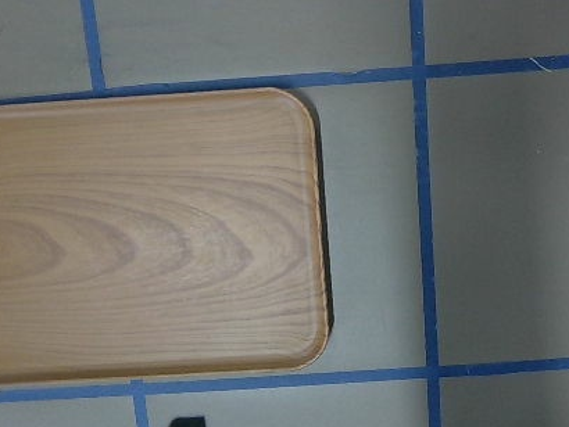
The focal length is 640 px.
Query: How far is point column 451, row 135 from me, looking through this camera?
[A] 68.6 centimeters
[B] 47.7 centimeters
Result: B
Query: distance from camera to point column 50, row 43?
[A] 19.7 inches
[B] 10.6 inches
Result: A
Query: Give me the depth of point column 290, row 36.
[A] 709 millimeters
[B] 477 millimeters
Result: B
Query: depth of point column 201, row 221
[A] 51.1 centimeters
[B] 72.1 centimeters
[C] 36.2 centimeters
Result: A
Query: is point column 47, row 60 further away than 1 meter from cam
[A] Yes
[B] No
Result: B
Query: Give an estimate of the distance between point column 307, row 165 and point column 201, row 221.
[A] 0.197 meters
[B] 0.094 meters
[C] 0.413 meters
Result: B
